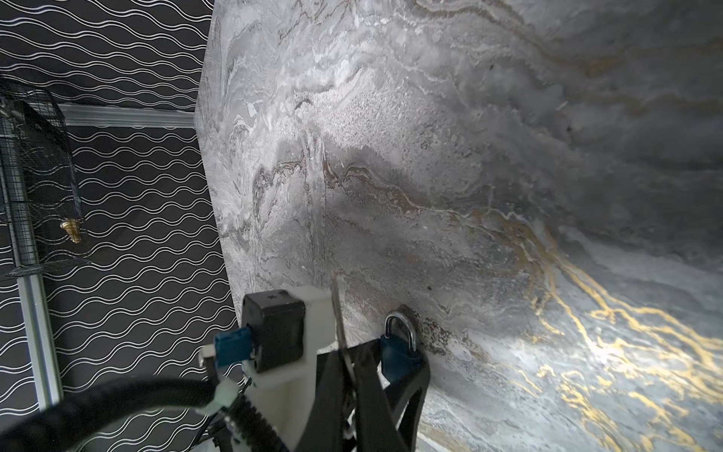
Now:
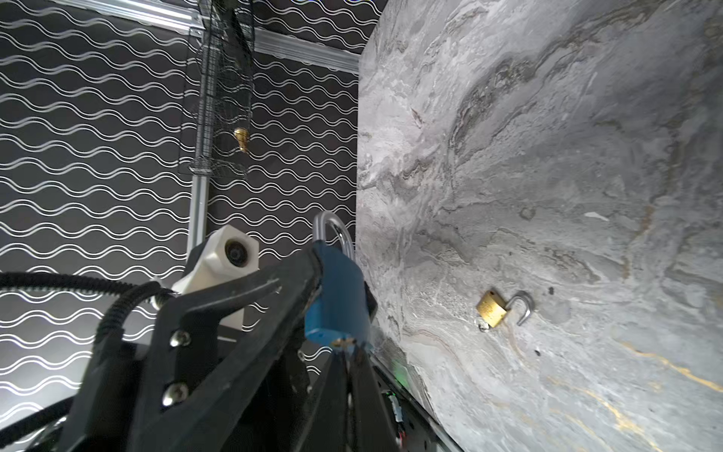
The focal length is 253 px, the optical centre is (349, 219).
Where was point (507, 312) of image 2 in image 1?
hidden
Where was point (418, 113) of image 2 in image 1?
[237, 185]
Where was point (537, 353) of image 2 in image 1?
hidden
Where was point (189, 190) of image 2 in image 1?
[15, 294]
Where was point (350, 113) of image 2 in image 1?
[199, 166]
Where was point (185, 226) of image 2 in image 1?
[21, 334]
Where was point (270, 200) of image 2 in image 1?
[128, 271]
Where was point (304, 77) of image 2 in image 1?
[138, 142]
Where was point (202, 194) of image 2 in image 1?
[35, 293]
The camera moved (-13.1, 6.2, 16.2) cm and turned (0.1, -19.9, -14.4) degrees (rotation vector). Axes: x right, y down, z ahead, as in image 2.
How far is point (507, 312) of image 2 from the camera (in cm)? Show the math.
In image 1: hidden, so can't triangulate
Depth by eye ≈ 24.1 cm
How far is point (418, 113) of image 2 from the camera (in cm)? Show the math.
In image 1: (237, 185)
Lens distortion: small
With the camera's turn undone = (237, 185) rotated by (-0.1, 19.9, 14.4) degrees = (341, 174)
Disparity in x = 341 - 418 = -77 px
Pixels from centre = 341 - 349 = -8 px
Depth = (focal length · move right - pixels from centre · move ahead) / disparity = (253 · (-13.1) - (-8) · 16.2) / (-77) = (-3314.3 - (-129.6)) / (-77) = -3184.7 / (-77) = 41.4 cm
